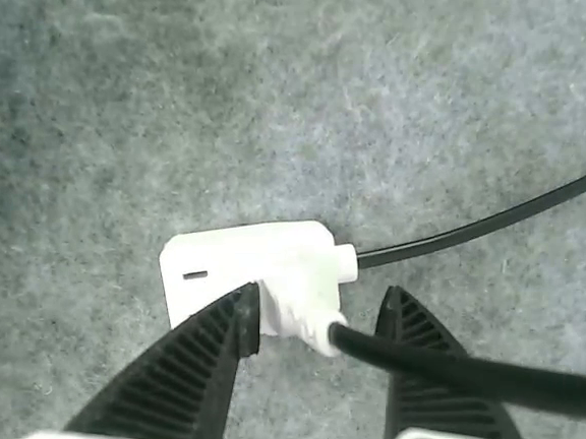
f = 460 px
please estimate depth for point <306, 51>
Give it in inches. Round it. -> Approx. 5 inches.
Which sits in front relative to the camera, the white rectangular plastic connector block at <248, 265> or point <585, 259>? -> The white rectangular plastic connector block at <248, 265>.
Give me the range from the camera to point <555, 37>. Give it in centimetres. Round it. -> Approx. 15 centimetres.
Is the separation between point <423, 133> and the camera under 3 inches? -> No.
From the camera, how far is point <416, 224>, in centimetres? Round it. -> Approx. 15 centimetres.
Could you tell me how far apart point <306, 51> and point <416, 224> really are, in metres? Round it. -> Approx. 0.07 metres.
